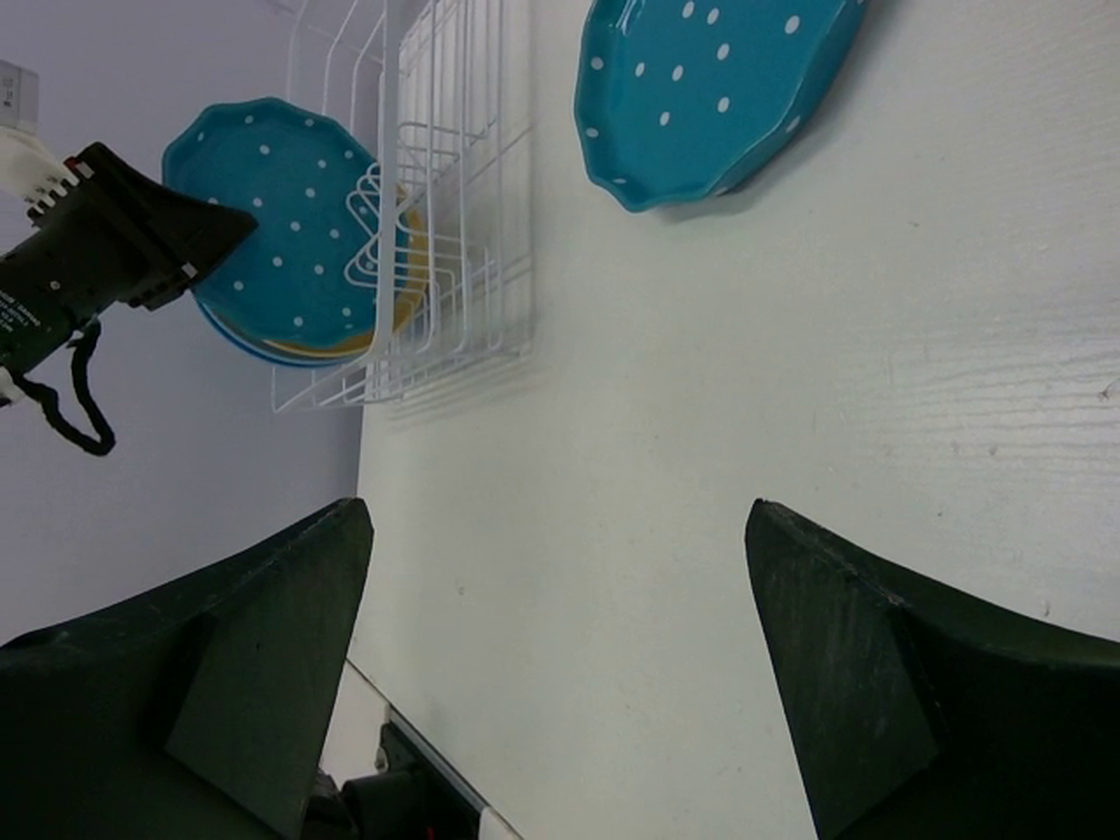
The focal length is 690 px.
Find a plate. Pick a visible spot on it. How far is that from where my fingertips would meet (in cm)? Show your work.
Where the fingertips would meet: pixel (554, 514), depth ~ 14.9 cm
Plate: pixel (270, 158), depth ~ 53.5 cm
Ahead = object depth - fingertip depth = 53.5 - 14.9 = 38.6 cm
Right of the fingertips ~ -22.2 cm
Down from the fingertips ~ -22.3 cm
Distance = sqrt(ahead**2 + right**2 + down**2) = sqrt(38.6**2 + (-22.2)**2 + (-22.3)**2) = 49.8 cm
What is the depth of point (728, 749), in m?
0.312
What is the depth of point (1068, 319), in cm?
21.3
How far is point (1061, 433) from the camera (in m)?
0.212
